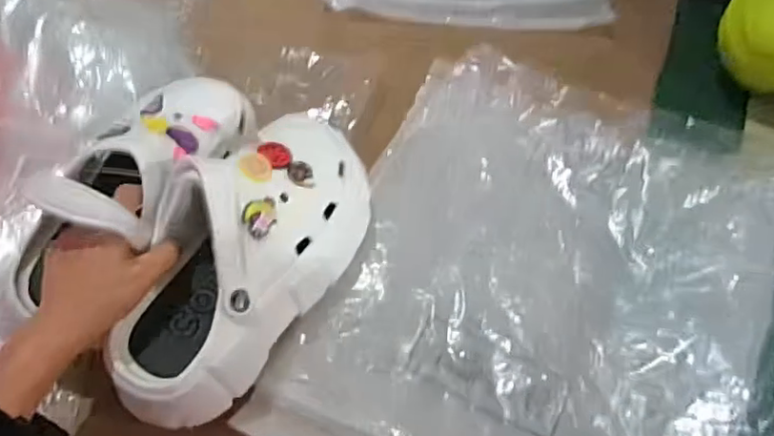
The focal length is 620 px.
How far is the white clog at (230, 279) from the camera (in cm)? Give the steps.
Opposite edges: (340, 132), (120, 403)
Real size ≈ 26.6 cm
Size in pixels = √((340 − 120)² + (403 − 132)²) = 349 px
Depth = focal length × real size ÷ size in pixels = 620 × 26.6 ÷ 349 = 47.3 cm
